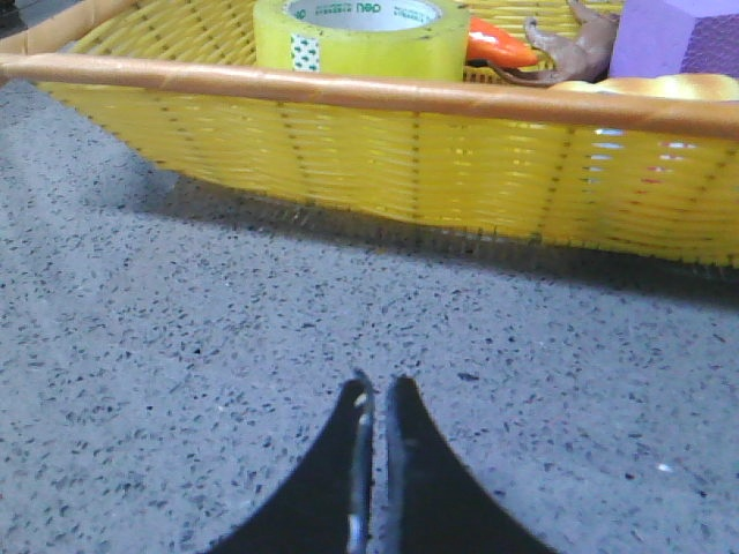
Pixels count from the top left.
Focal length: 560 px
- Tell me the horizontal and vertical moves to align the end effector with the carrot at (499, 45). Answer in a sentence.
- To face the carrot at (499, 45) head-on, the hand should translate 0.078 m to the right and 0.074 m up.
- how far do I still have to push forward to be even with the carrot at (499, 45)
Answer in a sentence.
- Along the gripper's pointing direction, the carrot at (499, 45) lies ahead of the fingertips by 0.263 m.
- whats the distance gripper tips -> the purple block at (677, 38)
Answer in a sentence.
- From the end effector fingertips to the purple block at (677, 38) it is 0.258 m.
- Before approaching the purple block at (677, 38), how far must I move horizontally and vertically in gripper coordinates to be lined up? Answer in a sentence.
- Aligning the claw with the purple block at (677, 38) in the gripper frame takes 0.149 m to the right and 0.077 m up.
